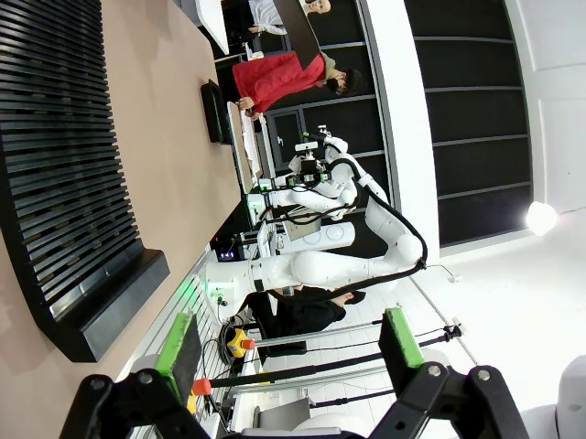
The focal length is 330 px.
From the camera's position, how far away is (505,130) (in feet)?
15.372

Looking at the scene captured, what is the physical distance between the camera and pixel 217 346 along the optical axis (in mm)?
1027

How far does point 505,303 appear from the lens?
142.31 inches

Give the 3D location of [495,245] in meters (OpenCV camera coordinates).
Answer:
(3.641, 0.379, 5.178)

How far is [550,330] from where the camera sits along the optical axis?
2.848m

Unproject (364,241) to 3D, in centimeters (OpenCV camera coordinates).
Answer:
(118.6, 28.7, 536.3)

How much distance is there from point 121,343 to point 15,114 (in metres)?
0.242

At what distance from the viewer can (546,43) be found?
11.303 feet

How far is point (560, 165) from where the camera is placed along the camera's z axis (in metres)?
4.101

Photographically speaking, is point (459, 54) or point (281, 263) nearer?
point (281, 263)

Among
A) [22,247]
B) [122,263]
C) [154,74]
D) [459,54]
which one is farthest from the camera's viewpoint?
[459,54]

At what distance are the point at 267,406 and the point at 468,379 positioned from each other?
1.600m

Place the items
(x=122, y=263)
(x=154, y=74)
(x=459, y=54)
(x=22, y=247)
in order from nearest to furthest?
(x=22, y=247) → (x=122, y=263) → (x=154, y=74) → (x=459, y=54)

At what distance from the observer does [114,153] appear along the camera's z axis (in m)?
0.318

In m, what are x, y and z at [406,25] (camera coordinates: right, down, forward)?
(1.674, -2.947, 4.087)

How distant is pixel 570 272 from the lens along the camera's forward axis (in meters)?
3.677

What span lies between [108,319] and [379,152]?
5.150m

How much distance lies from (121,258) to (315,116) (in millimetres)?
4878

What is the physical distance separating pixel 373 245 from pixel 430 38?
347.9 centimetres

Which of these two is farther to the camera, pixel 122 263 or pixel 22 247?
pixel 122 263

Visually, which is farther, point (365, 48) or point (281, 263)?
point (365, 48)

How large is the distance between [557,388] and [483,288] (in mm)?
2091

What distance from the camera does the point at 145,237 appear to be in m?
0.411
